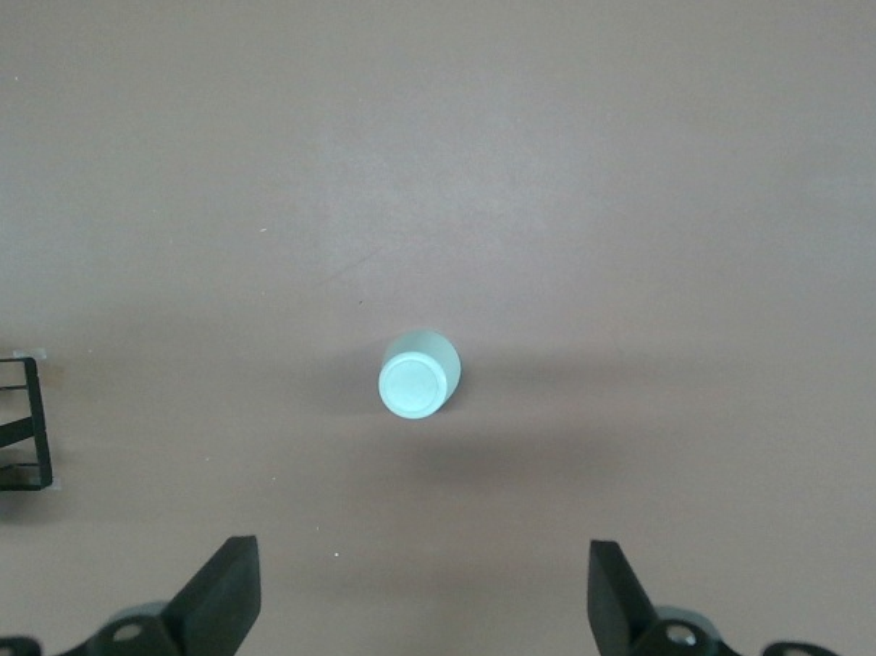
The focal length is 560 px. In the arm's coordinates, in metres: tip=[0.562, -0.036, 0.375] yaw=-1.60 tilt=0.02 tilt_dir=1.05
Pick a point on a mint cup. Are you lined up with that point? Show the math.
Mint cup: pixel (420, 374)
Going straight down, the gripper lands at: (457, 374)
Error right in the image ≈ -0.028 m
Error up in the image ≈ 0.008 m
Image right, in the arm's axes = (cos(yaw), sin(yaw)) = (cos(-1.60), sin(-1.60)) = (-0.029, -1.000)
Image up, in the arm's axes = (-sin(yaw), cos(yaw)) = (1.000, -0.029)
Move = error right × image right + error up × image up = -0.028 × (-0.029, -1.000) + 0.008 × (1.000, -0.029) = (0.009, 0.028) m
Goal = tip + move = (0.562, -0.036) + (0.009, 0.028) = (0.571, -0.008) m
Distance to move = √(0.009² + 0.028²) = 0.029 m
Lined up (within 0.02 m)? 0.029 ≥ 0.02, so no
